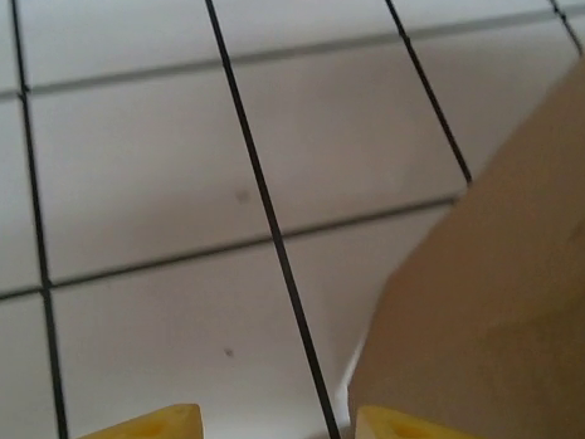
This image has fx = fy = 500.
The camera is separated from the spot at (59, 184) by 21.9 centimeters.
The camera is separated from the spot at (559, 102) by 10.8 centimeters.
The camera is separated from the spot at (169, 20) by 26.5 centimeters.
